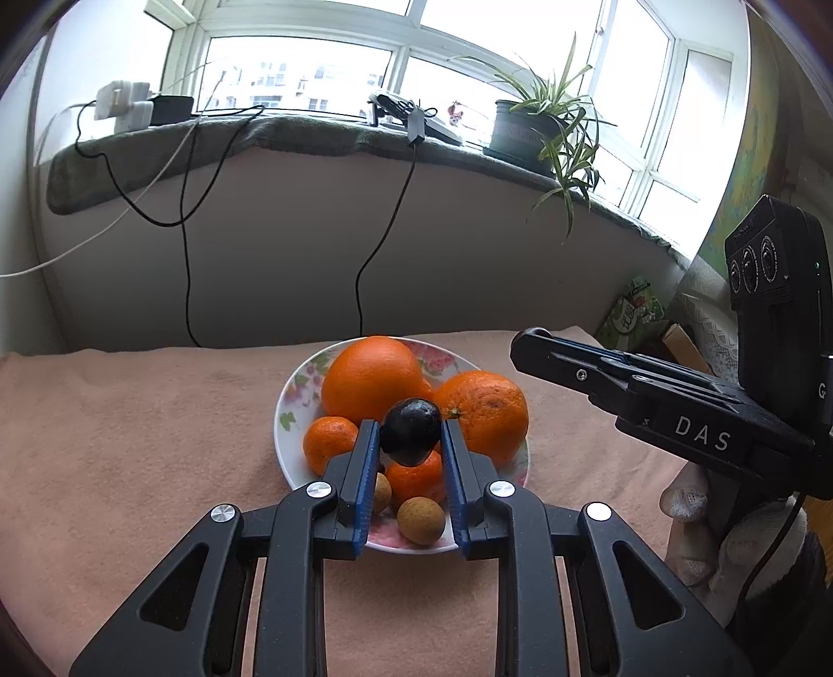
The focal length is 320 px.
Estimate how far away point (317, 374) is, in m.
0.232
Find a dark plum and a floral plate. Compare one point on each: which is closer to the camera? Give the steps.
Dark plum: at (411, 431), depth ~ 11.3 cm
Floral plate: at (291, 412), depth ~ 19.8 cm
Comparison: 11.3 < 19.8
Closer: dark plum
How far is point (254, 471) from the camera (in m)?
0.183
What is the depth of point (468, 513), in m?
0.073
